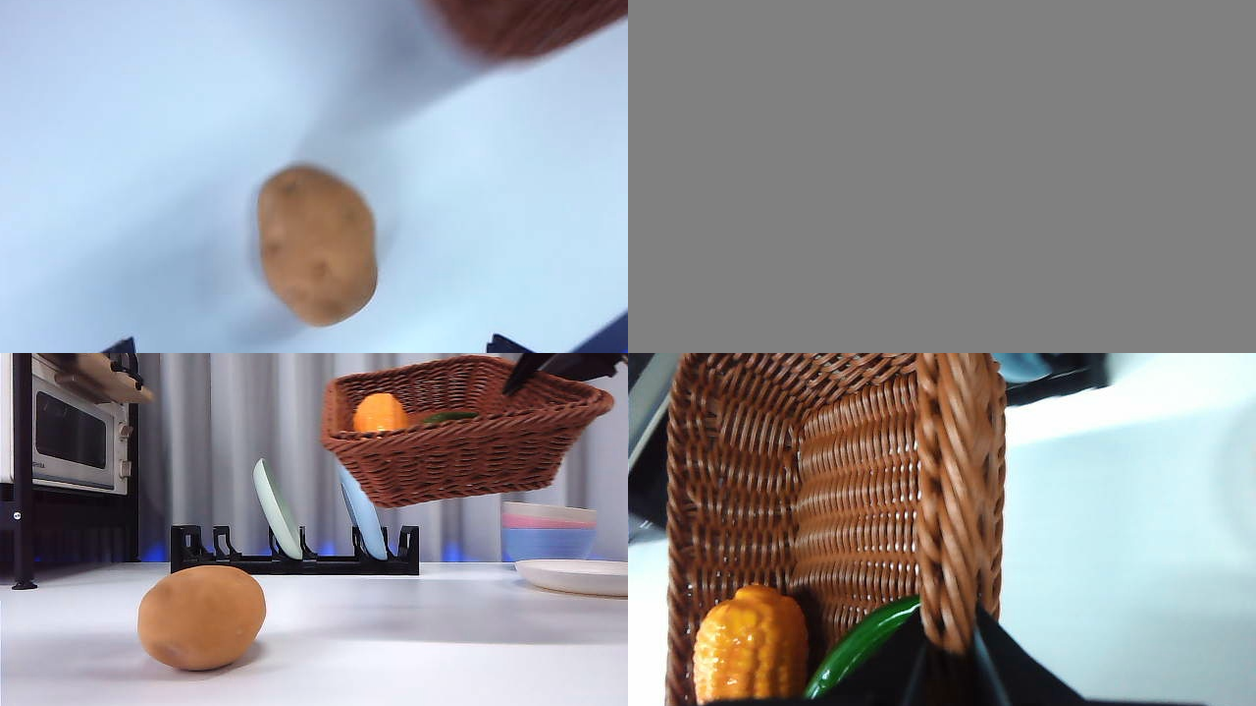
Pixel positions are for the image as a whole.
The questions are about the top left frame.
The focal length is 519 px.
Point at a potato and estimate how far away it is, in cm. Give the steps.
Position in the image: (317, 243)
Edges: (258, 248), (375, 242)
Apparent span = √((375 − 258)² + (248 − 242)²) = 117 px
Physical span ≈ 6.1 cm
Depth = focal length × physical span / apparent span = 519 × 6.1 / 117 = 27.1 cm
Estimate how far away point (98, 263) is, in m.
0.320
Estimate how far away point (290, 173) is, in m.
0.285
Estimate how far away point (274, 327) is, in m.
0.316
